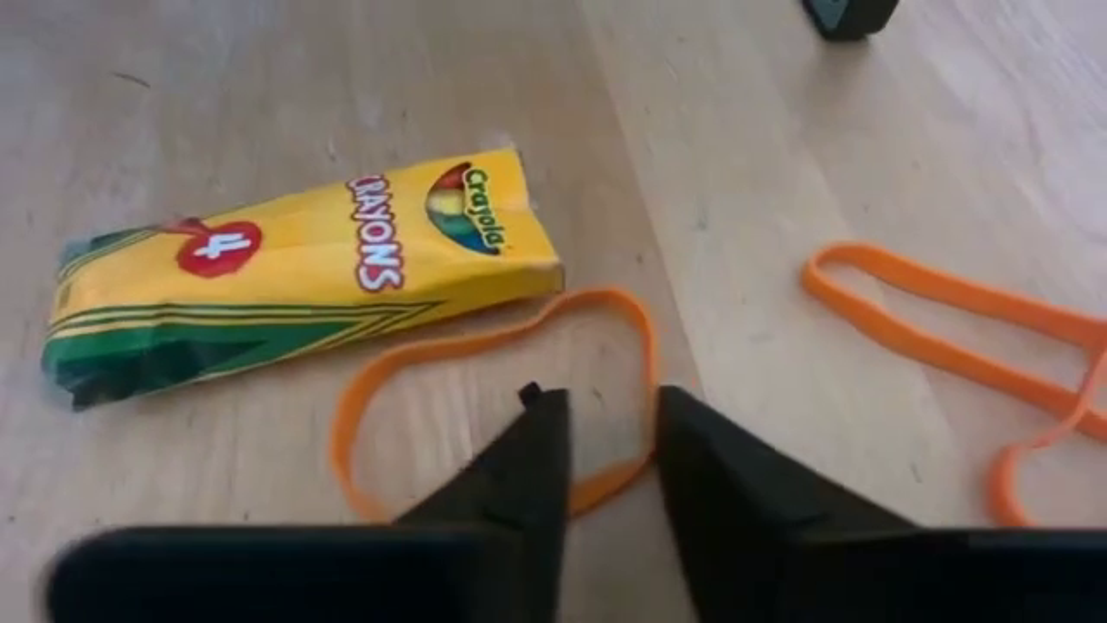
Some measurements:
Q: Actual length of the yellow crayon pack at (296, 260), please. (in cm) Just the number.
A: 8.5
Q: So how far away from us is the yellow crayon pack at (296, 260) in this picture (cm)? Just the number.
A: 9.8
